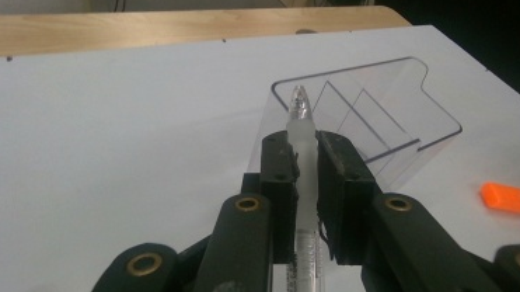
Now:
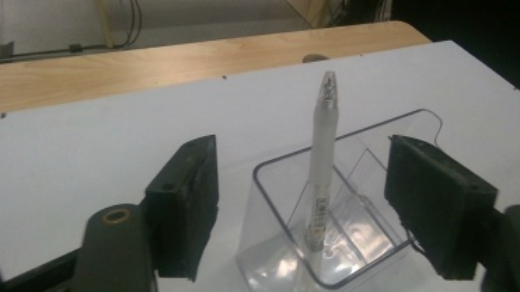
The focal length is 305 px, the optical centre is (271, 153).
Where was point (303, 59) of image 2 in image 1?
[296, 32]
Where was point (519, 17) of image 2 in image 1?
[491, 14]
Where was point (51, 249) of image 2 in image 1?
[67, 175]
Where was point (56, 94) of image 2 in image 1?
[58, 47]
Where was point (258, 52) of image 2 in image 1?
[253, 23]
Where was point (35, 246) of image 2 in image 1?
[52, 171]
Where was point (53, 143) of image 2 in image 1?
[62, 86]
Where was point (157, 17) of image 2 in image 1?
[141, 0]
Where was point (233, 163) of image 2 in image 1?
[234, 113]
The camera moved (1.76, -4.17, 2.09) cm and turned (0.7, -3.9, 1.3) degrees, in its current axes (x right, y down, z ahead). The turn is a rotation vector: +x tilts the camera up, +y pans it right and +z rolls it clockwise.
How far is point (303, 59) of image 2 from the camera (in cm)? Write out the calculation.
Same point in image 1: (296, 32)
Lens distortion: small
Without the rotation = (296, 32) rotated by (-0.7, 3.9, -1.3) degrees = (314, 35)
Shift in y = 35 - 59 = -24 px
Pixels from centre = 35 - 153 = -118 px
Depth = (focal length × move down - pixels from centre × move ahead) / shift = (305 × (-4.17) - (-118) × 2.09) / (-24) = (-1271.85 - (-246.62)) / (-24) = -1025.23 / (-24) = 42.7 cm
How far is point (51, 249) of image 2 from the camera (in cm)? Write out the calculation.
Same point in image 1: (67, 175)
Lens distortion: small
Without the rotation = (67, 175) rotated by (-0.7, 3.9, -1.3) degrees = (96, 182)
Shift in y = 182 - 249 = -67 px
Pixels from centre = 182 - 153 = 29 px
Depth = (focal length × move down - pixels from centre × move ahead) / shift = (305 × (-4.17) - 29 × 2.09) / (-67) = (-1271.85 - 60.61) / (-67) = -1332.46 / (-67) = 19.9 cm
